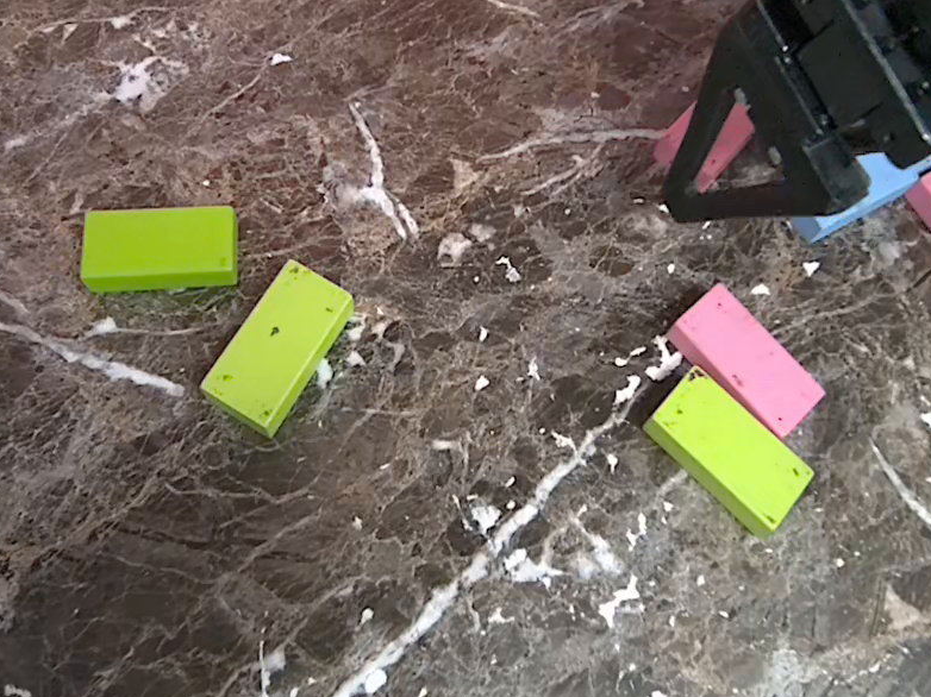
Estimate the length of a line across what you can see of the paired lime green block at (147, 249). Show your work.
Physical size ≈ 5.9 cm
Edges: (83, 252), (236, 246)
Size in pixels = sqrt((236 - 83)^2 + (252 - 246)^2) = 153 px
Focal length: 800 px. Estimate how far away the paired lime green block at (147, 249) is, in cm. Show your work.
Depth = focal length * physical size / size in pixels = 800 * 5.9 / 153 = 30.8 cm
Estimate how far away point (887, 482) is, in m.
0.331
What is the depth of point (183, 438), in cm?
30.7
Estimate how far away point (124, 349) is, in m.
0.317
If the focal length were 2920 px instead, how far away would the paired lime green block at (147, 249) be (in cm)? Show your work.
Depth = focal length * physical size / size in pixels = 2920 * 5.9 / 153 = 112.6 cm
